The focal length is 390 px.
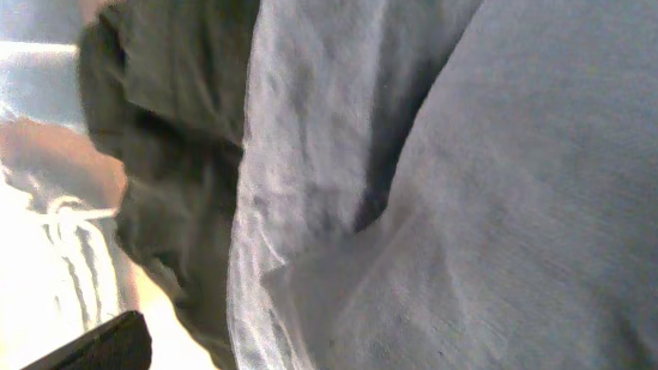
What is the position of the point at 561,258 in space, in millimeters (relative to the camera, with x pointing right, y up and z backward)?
(44, -14, -73)

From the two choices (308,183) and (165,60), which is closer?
(308,183)

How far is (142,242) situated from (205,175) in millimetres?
59

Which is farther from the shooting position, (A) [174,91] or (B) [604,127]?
(A) [174,91]

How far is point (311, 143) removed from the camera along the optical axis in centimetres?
11.7

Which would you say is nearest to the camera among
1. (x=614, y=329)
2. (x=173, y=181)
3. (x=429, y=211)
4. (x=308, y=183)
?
(x=614, y=329)

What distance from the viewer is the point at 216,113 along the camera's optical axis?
0.177 meters

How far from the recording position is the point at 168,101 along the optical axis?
181 millimetres

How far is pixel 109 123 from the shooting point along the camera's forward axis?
7.74 inches

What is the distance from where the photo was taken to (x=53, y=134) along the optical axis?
15.08 inches

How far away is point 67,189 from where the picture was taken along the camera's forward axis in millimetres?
361

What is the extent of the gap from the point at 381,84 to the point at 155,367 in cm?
33.9

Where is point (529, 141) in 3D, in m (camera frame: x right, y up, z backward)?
(0.041, 0.009, -0.079)

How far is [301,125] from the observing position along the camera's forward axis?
11.7cm

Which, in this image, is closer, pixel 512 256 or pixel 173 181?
pixel 512 256

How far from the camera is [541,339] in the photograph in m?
0.073

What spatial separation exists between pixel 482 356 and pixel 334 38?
0.087 metres

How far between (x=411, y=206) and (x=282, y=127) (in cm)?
4.8

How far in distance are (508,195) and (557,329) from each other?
0.088 feet

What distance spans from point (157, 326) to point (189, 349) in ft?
0.152

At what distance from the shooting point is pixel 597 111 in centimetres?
7.4

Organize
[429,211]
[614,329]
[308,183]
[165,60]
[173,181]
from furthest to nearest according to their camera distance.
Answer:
[173,181], [165,60], [308,183], [429,211], [614,329]

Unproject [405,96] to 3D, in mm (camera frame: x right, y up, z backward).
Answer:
(21, 24, -106)
